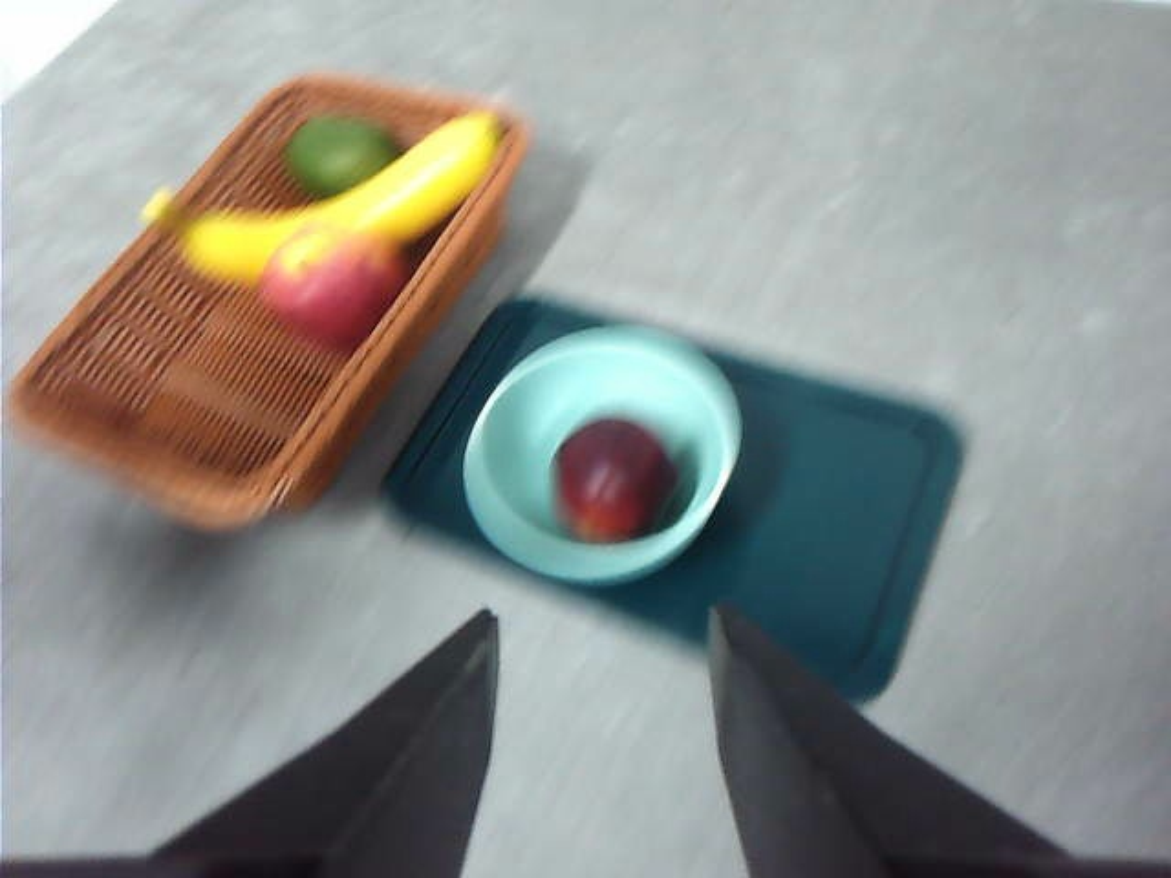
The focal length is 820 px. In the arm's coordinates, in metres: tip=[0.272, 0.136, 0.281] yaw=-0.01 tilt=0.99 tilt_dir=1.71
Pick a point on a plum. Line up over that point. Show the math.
Plum: at (613, 476)
Spot straight below the gripper: (735, 871)
Error right in the picture ≈ -0.035 m
Error up in the picture ≈ 0.147 m
Picture right, in the arm's axes = (cos(yaw), sin(yaw)) = (cos(-0.01), sin(-0.01)) = (1.000, -0.010)
Picture up, in the arm's axes = (-sin(yaw), cos(yaw)) = (0.010, 1.000)
Move = error right × picture right + error up × picture up = -0.035 × (1.000, -0.010) + 0.147 × (0.010, 1.000) = (-0.034, 0.147) m
New position = tip + move = (0.272, 0.136) + (-0.034, 0.147) = (0.238, 0.283) m
Distance to move = √((-0.034)² + 0.147²) = 0.151 m
Lined up before the move (within 0.02 m)? 0.151 ≥ 0.02, so no
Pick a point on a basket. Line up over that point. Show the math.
Basket: at (167, 412)
Spot straight below the gripper: (735, 871)
Error right in the picture ≈ -0.305 m
Error up in the picture ≈ 0.239 m
Picture right, in the arm's axes = (cos(yaw), sin(yaw)) = (cos(-0.01), sin(-0.01)) = (1.000, -0.010)
Picture up, in the arm's axes = (-sin(yaw), cos(yaw)) = (0.010, 1.000)
Move = error right × picture right + error up × picture up = -0.305 × (1.000, -0.010) + 0.239 × (0.010, 1.000) = (-0.303, 0.242) m
New position = tip + move = (0.272, 0.136) + (-0.303, 0.242) = (-0.031, 0.378) m
Distance to move = √((-0.303)² + 0.242²) = 0.388 m
Lined up before the move (within 0.02 m)? 0.388 ≥ 0.02, so no
